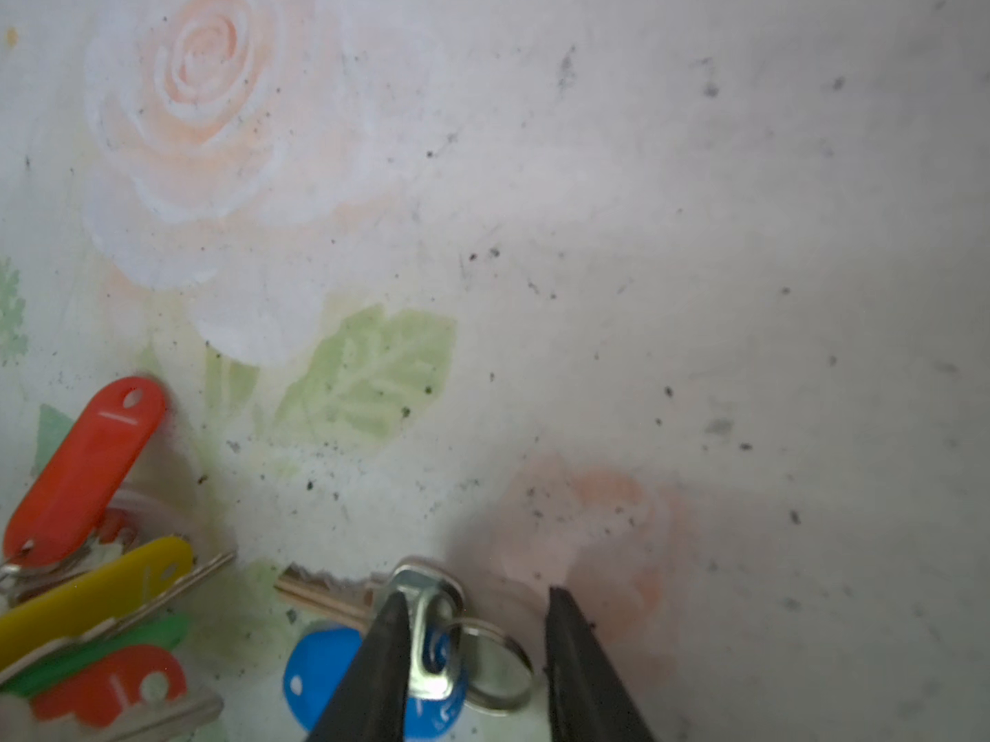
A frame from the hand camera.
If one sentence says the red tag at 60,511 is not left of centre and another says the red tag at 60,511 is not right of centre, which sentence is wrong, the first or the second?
the first
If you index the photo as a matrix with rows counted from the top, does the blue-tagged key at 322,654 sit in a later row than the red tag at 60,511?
yes
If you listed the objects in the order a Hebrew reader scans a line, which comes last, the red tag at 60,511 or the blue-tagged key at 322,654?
the red tag
